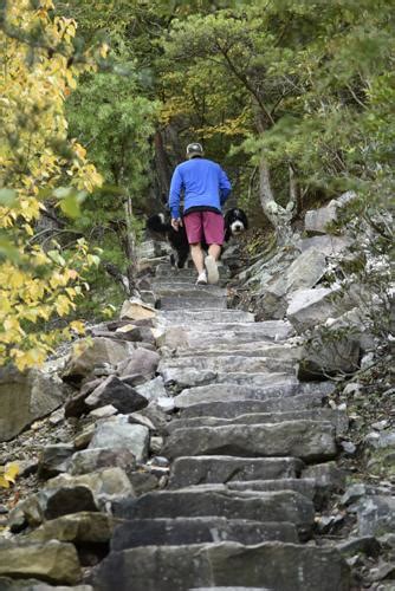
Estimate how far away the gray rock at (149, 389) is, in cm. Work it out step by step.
Edge pixels: (136, 389), (163, 379)
Real size ≈ 24.4 cm
Apparent size = sqrt((163 - 136)^2 + (389 - 379)^2) = 29 px
Focal length ≈ 1530 px
Distance = focal length * real size / apparent size = 1530 * 24.4 / 29 = 1287.3 cm
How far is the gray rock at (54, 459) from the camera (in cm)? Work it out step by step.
Edge pixels: (39, 454), (73, 453)
Real size ≈ 24.0 cm
Apparent size = sqrt((73 - 39)^2 + (454 - 453)^2) = 34 px
Distance = focal length * real size / apparent size = 1530 * 24.0 / 34 = 1080.0 cm
